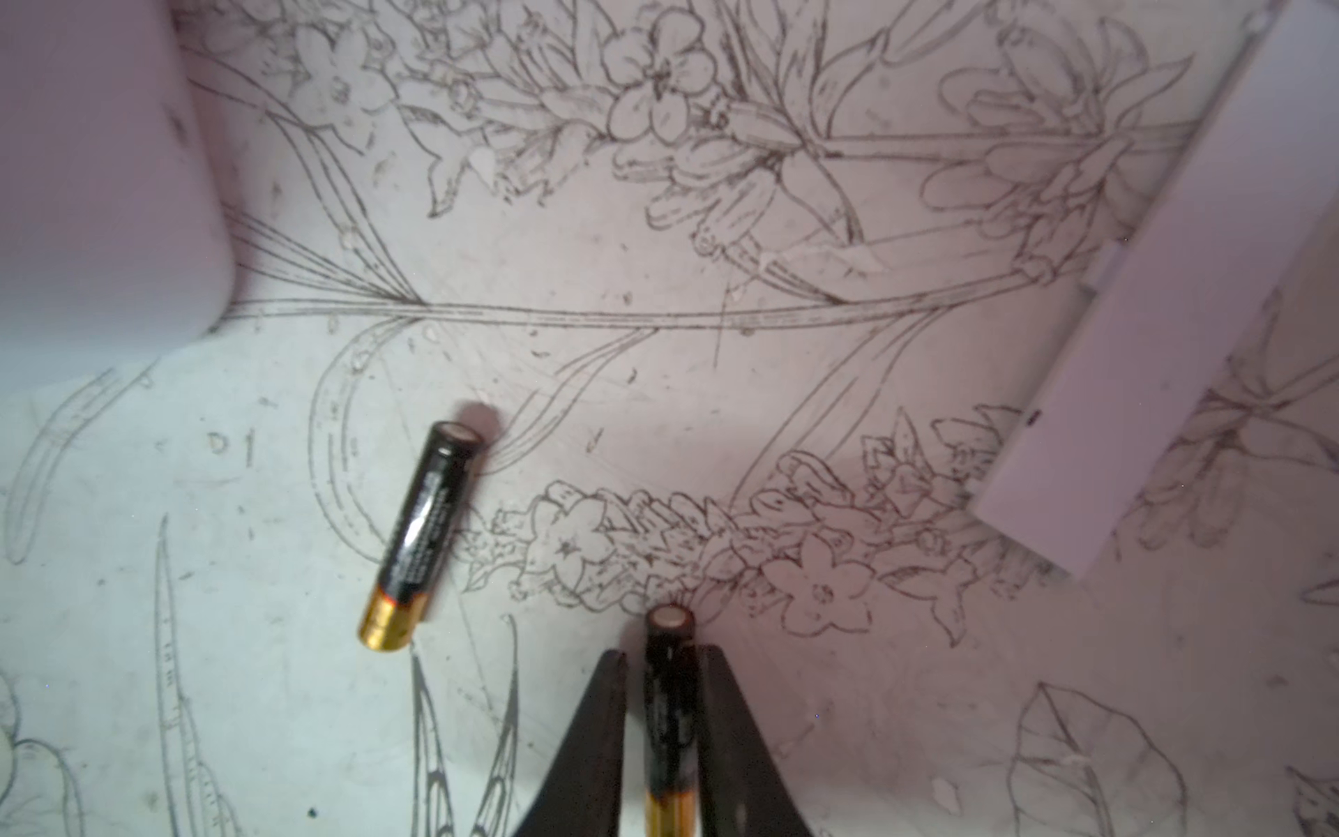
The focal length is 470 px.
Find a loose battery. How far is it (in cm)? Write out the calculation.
Position in the image: (425, 537)
Opposite edges: (381, 651), (463, 426)
Size in the image = √((463 - 381)² + (651 - 426)²) = 239 px
True size ≈ 4.5 cm
Distance = focal length × true size / size in the image = 470 × 4.5 / 239 = 8.8 cm
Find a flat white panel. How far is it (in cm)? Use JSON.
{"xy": [1175, 312], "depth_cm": 8.4}
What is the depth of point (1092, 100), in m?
0.083
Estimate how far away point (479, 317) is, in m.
0.093
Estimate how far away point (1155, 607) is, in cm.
9.1
